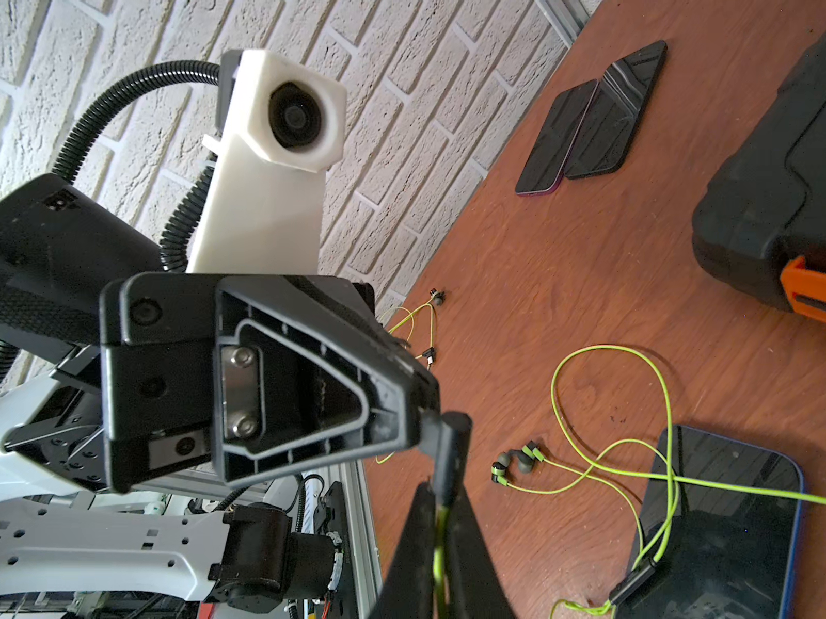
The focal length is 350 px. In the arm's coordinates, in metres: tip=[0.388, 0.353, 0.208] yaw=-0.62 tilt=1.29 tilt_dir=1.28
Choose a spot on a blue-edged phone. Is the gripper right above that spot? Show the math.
Blue-edged phone: pixel (725, 574)
Going straight down, the gripper lands at: (693, 553)
Gap right in the picture: about 0.011 m
Gap up in the picture: about -0.008 m
Picture right, in the arm's axes = (cos(yaw), sin(yaw)) = (cos(-0.62), sin(-0.62)) = (0.814, -0.581)
Picture up, in the arm's axes = (-sin(yaw), cos(yaw)) = (0.581, 0.814)
Move = gap right * picture right + gap up * picture up = 0.011 * (0.814, -0.581) + (-0.008) * (0.581, 0.814) = (0.004, -0.013) m
New position = tip + move = (0.388, 0.353) + (0.004, -0.013) = (0.392, 0.340) m
Length of the move = sqrt(0.004^2 + (-0.013)^2) = 0.014 m
Lined up (within 0.02 m)? 0.014 < 0.02, so yes
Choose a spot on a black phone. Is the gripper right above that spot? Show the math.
Black phone: pixel (553, 145)
Going straight down, the gripper lands at: (693, 553)
Gap right in the picture: about 0.002 m
Gap up in the picture: about 0.397 m
Picture right, in the arm's axes = (cos(yaw), sin(yaw)) = (cos(-0.62), sin(-0.62)) = (0.814, -0.581)
Picture up, in the arm's axes = (-sin(yaw), cos(yaw)) = (0.581, 0.814)
Move = gap right * picture right + gap up * picture up = 0.002 * (0.814, -0.581) + 0.397 * (0.581, 0.814) = (0.232, 0.322) m
New position = tip + move = (0.388, 0.353) + (0.232, 0.322) = (0.620, 0.675) m
Length of the move = sqrt(0.232^2 + 0.322^2) = 0.397 m
Lined up (within 0.02 m)? 0.397 >= 0.02, so no
